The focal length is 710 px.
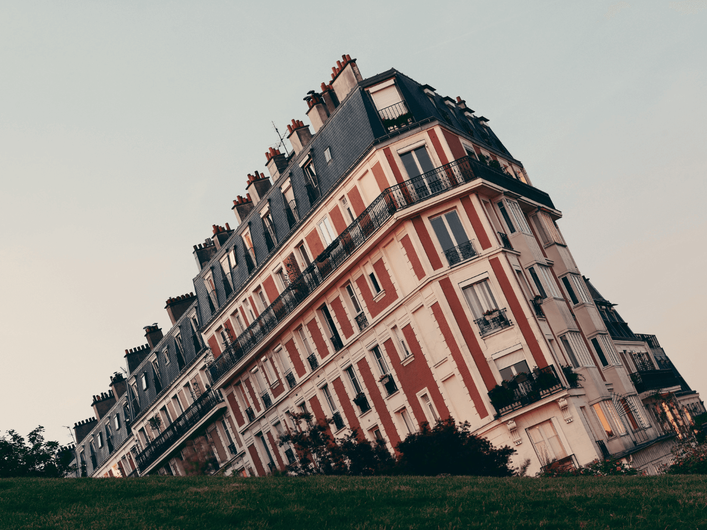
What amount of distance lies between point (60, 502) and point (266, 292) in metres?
22.2

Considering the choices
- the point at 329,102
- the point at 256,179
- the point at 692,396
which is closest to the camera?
the point at 329,102

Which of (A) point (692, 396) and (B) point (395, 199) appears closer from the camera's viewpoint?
(B) point (395, 199)

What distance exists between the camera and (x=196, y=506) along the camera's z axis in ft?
49.0

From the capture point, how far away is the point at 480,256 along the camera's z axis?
28.0 meters

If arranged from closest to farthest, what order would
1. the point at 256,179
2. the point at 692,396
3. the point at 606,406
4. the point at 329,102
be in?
the point at 606,406, the point at 329,102, the point at 256,179, the point at 692,396

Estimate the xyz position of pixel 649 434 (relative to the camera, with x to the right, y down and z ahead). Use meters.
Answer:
(12.01, 6.87, 29.21)

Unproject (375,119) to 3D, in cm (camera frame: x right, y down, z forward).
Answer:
(93, -619, 3037)

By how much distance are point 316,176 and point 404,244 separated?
695cm

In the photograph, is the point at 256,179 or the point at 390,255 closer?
the point at 390,255

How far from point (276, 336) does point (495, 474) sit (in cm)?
1671

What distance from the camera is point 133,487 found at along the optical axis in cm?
1802

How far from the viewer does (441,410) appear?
28403mm

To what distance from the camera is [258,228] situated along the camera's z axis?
38.5m

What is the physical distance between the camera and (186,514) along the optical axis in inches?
564

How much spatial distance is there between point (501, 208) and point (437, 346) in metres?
6.83

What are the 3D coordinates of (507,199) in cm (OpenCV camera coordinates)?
(662, -284, 3090)

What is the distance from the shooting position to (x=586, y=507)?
45.4 feet

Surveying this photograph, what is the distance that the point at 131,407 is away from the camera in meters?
54.9

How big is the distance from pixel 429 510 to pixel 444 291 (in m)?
14.8

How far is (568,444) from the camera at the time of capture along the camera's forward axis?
25.6 meters

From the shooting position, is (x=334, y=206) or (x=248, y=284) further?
(x=248, y=284)

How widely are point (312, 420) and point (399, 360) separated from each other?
703cm
